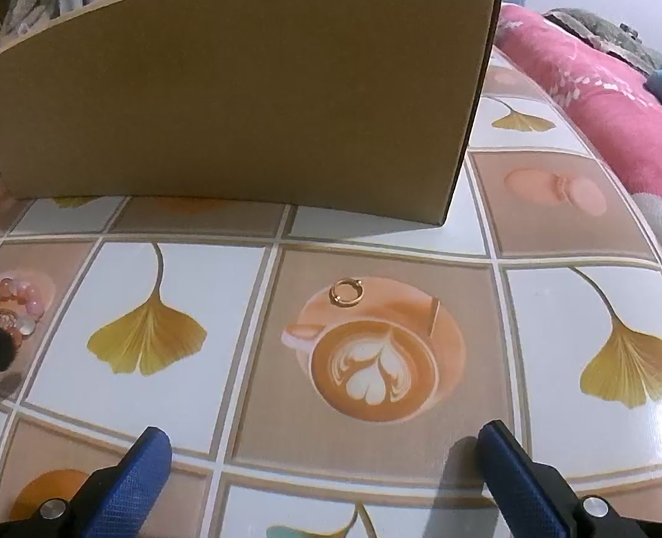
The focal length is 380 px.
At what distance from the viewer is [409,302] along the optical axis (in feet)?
0.477

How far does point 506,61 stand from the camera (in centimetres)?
38.0

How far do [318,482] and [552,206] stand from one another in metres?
0.173

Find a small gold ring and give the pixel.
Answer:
(345, 293)

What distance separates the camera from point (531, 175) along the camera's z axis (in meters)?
0.195

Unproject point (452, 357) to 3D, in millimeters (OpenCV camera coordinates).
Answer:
(44, 30, 128)

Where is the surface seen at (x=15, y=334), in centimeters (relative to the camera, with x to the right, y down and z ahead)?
(-15.3, 2.5, 13.4)

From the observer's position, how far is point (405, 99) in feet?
0.430

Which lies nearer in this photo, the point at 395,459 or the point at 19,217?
the point at 395,459

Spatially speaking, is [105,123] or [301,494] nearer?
[301,494]

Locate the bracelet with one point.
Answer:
(21, 303)

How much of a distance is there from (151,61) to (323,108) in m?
0.076

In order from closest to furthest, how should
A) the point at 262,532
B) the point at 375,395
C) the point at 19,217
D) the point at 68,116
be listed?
the point at 262,532 → the point at 375,395 → the point at 68,116 → the point at 19,217

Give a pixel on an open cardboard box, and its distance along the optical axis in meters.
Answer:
(234,103), 0.143 meters

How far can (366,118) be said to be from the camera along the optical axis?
0.461ft

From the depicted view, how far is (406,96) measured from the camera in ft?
0.425

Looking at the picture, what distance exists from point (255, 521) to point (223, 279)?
0.316 feet

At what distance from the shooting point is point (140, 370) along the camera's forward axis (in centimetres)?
12.5

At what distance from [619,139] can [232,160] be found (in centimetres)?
31.8

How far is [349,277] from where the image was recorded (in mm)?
154
